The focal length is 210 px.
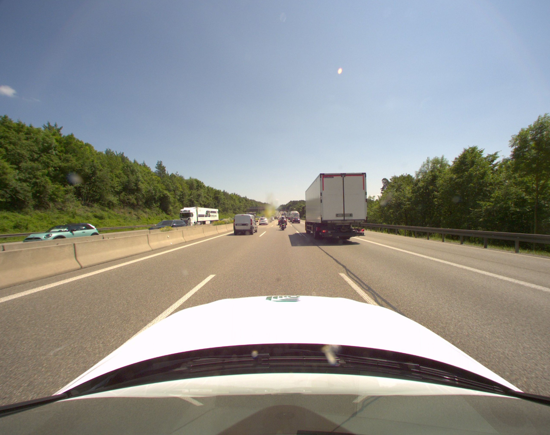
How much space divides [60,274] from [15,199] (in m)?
38.4

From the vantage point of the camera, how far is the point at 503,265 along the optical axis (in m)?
5.96

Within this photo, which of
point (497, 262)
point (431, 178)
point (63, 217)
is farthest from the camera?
point (63, 217)

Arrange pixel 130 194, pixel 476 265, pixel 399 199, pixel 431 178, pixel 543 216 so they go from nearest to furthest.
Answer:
pixel 476 265 < pixel 543 216 < pixel 431 178 < pixel 399 199 < pixel 130 194

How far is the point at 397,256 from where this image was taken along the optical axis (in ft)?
24.9

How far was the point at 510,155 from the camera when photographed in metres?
15.0

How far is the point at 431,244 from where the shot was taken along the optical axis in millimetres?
10576

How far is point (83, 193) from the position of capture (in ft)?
131

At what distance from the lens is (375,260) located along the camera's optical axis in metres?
6.98

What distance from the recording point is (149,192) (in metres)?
53.9

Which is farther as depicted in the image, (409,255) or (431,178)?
(431,178)

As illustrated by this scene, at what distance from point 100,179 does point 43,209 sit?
12.5m

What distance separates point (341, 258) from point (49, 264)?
8880mm

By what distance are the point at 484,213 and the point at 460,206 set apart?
7.10ft

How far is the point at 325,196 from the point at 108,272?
377 inches

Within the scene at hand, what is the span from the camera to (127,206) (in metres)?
51.1

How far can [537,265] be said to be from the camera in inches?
233

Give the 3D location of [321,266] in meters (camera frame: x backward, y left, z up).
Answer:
(-6.33, -1.44, -1.48)

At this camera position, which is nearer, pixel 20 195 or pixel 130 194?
pixel 20 195

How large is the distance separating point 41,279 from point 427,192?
3051 centimetres

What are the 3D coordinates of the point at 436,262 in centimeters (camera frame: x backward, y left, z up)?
(-654, -516, -143)

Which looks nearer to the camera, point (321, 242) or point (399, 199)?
point (321, 242)

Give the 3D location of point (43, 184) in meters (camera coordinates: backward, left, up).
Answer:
(-29.81, 32.19, 4.49)
